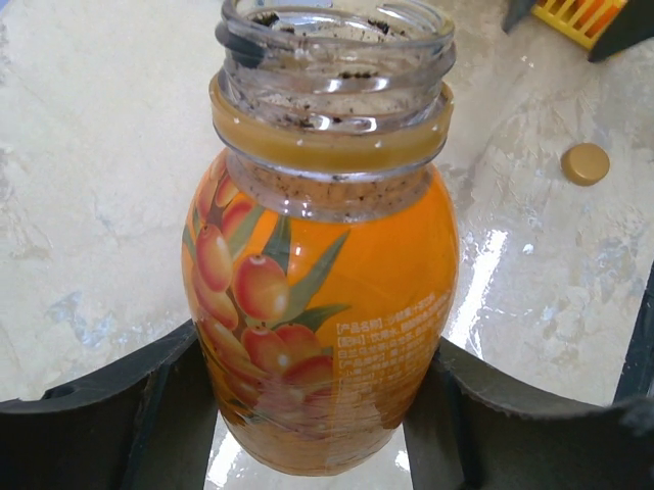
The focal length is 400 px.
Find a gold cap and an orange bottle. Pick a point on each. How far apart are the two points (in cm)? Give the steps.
Gold cap: at (585, 162), depth ~ 36.9 cm
Orange bottle: at (321, 245), depth ~ 6.2 cm
Offset across the image ~ 25.0 cm
Depth offset = 36.9 - 6.2 = 30.7 cm
Distance = sqrt(offset across the image**2 + depth offset**2) = sqrt(25.0**2 + 30.7**2) = 39.6 cm
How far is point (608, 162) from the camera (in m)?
0.37
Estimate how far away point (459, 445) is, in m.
0.07
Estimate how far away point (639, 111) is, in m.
0.40
